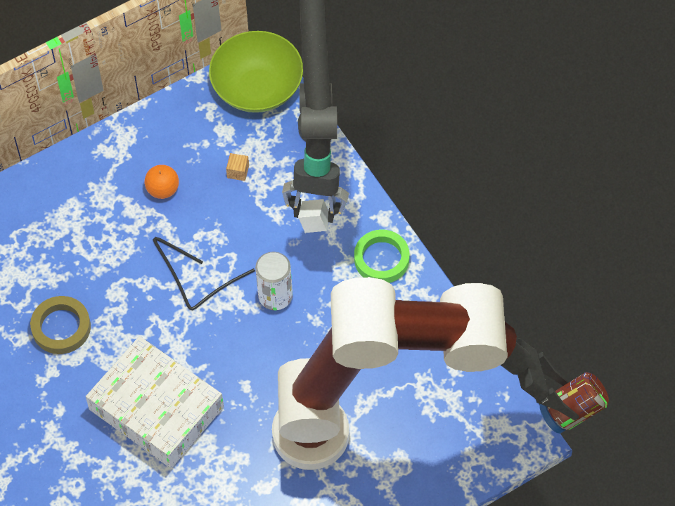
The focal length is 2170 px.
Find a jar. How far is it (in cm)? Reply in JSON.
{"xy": [579, 400], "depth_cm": 388.3}
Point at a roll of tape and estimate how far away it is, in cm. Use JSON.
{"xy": [55, 306], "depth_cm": 413.2}
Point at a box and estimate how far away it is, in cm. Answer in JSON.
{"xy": [155, 401], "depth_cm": 398.6}
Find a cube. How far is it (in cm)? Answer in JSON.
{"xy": [238, 166], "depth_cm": 425.0}
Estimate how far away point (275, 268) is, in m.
4.05
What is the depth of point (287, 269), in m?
4.04
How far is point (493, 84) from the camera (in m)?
5.38
